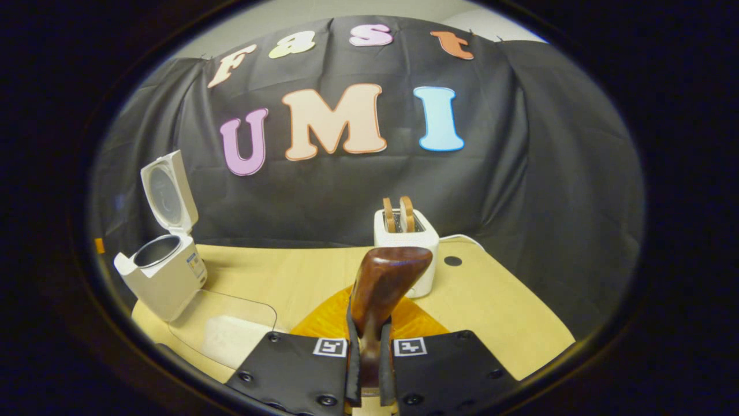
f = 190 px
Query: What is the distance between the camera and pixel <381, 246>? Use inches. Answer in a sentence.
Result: Pixel <381, 246> is at a depth of 13.2in.
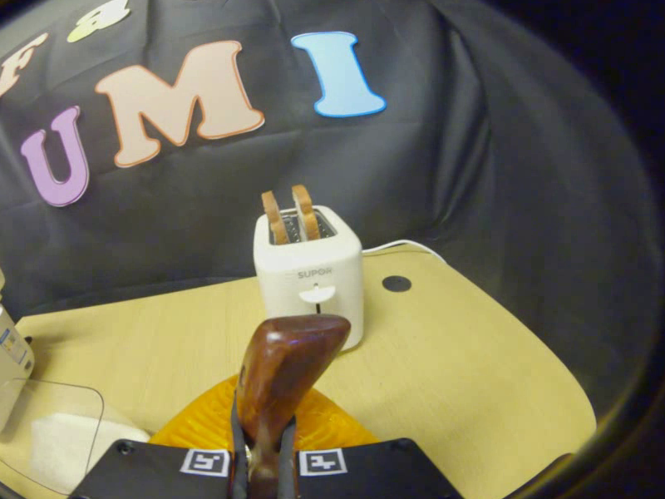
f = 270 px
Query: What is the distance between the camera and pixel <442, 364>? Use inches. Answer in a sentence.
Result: Pixel <442, 364> is at a depth of 12.2in.
